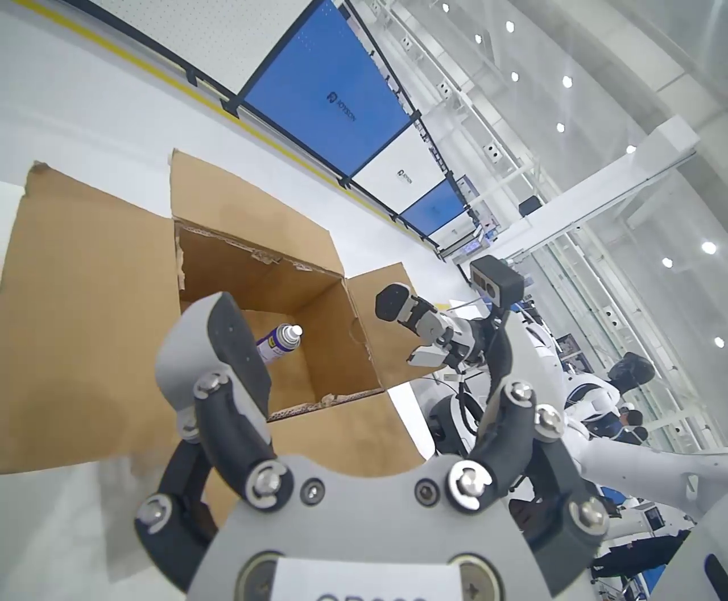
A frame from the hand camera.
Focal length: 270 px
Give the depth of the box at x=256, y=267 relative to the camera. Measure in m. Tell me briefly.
Around 0.41 meters.
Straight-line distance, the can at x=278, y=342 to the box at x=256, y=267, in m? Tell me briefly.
Roughly 0.12 meters in a straight line.
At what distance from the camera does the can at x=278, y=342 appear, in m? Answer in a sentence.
It's roughly 0.42 meters from the lens.
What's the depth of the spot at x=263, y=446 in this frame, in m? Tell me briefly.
0.07 meters or so.
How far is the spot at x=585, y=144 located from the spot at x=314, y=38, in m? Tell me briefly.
roughly 5.49 meters
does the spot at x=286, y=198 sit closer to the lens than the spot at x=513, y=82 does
yep
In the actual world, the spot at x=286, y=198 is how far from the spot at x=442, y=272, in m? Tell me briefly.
Roughly 3.73 meters.
